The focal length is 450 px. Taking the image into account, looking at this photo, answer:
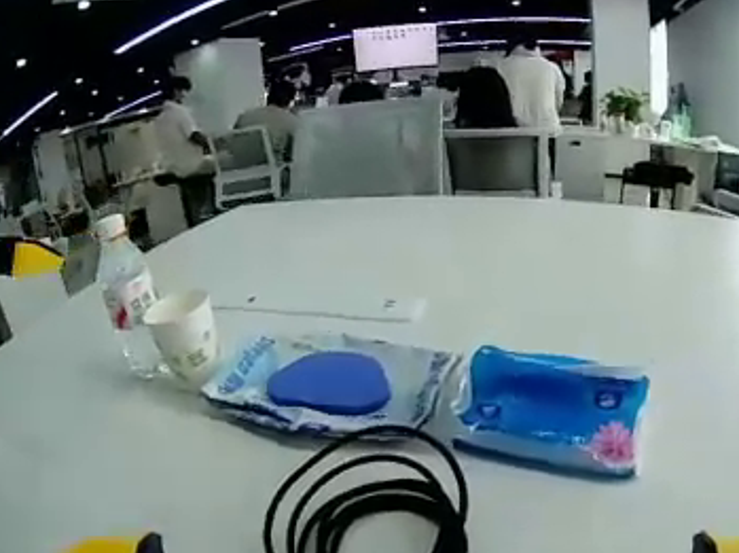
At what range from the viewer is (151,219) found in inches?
180.44

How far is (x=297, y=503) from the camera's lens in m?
0.261

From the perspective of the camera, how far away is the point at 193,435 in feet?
1.187

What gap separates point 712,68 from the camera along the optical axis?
318.6 centimetres

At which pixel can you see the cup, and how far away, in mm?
(187, 333), 407 mm

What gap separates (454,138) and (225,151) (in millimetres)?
2083

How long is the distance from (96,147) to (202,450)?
6.212 meters

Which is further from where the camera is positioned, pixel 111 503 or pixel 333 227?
pixel 333 227

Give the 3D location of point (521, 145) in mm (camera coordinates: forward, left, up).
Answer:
(1689, -602, 550)

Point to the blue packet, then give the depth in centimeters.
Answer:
(553, 407), 29.6 centimeters

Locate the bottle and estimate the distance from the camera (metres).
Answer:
(128, 295), 0.426 metres

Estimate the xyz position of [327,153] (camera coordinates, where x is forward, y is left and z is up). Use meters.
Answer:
(1.355, 0.135, 0.385)

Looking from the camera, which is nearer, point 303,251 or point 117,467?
point 117,467

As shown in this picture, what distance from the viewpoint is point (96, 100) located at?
5.172 meters

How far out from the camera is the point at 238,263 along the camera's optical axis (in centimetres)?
81.2

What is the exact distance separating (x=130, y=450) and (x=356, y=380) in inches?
8.95

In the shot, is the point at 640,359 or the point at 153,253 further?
the point at 153,253

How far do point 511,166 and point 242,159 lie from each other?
6.851 feet

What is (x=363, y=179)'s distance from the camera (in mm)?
1321

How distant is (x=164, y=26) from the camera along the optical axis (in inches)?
177.15
